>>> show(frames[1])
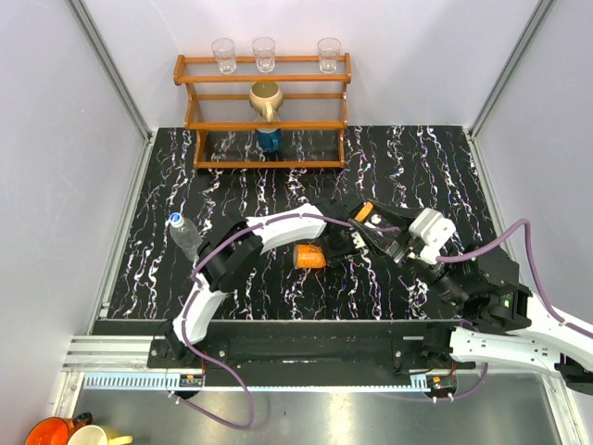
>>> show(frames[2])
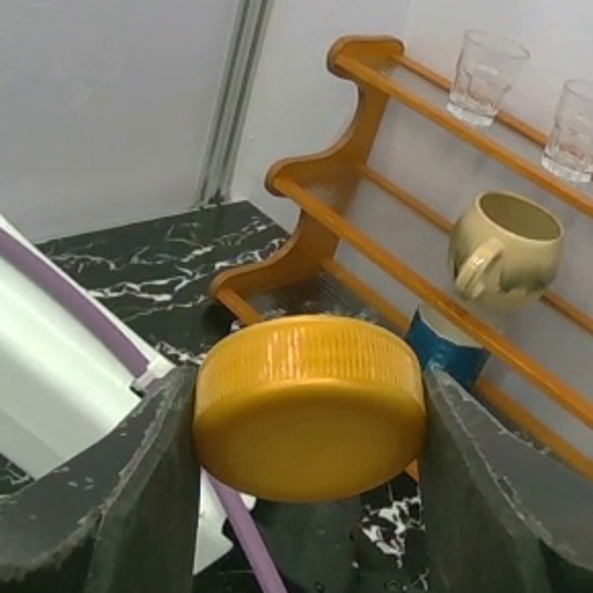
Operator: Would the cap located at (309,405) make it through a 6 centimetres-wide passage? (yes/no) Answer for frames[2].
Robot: yes
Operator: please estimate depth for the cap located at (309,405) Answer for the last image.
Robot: The cap located at (309,405) sits 12.0 centimetres from the camera.
